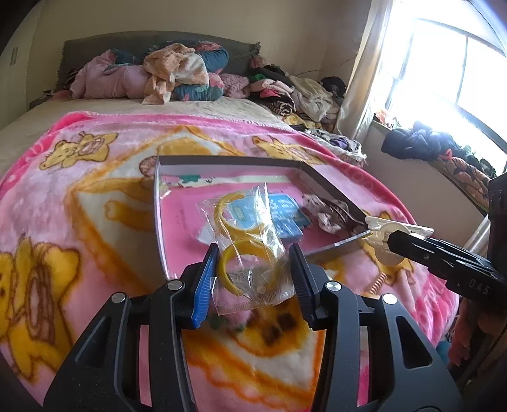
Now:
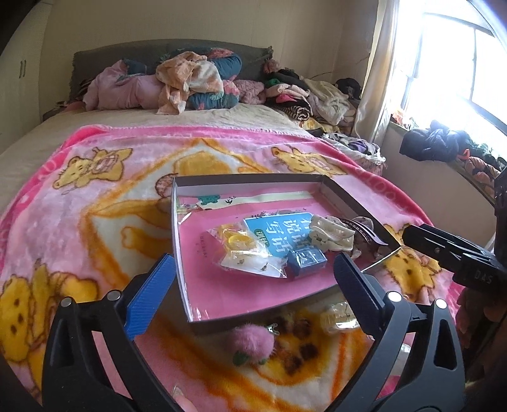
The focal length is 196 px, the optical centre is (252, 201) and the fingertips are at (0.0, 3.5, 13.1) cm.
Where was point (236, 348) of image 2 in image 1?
[212, 312]
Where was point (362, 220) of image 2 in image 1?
[337, 203]
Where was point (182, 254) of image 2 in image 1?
[163, 224]
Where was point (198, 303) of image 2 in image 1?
[176, 269]
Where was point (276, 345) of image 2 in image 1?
[253, 312]
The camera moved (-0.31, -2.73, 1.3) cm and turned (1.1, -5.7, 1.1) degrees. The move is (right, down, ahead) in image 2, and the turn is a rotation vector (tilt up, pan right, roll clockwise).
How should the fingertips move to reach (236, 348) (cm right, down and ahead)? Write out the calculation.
In image 1: (212, 312)
Lens distortion: too large to triangulate
Depth by eye ~ 11.8 cm
Right of the camera ~ -1.2 cm
Down from the camera ~ 11.2 cm
Offset = (right, down, depth) - fingertips = (-1.2, 11.2, 11.8) - (0.0, 3.5, 13.1) = (-1.2, 7.7, -1.3) cm
Would the fingertips close on that exact spot? no
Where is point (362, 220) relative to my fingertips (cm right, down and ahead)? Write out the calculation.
In image 1: (337, 203)
Lens distortion: too large to triangulate
Depth by eye ~ 28.8 cm
Right of the camera ~ 18.1 cm
Down from the camera ~ 3.0 cm
Offset = (right, down, depth) - fingertips = (18.1, 3.0, 28.8) - (0.0, 3.5, 13.1) = (18.1, -0.5, 15.7) cm
Would the fingertips close on that exact spot? no
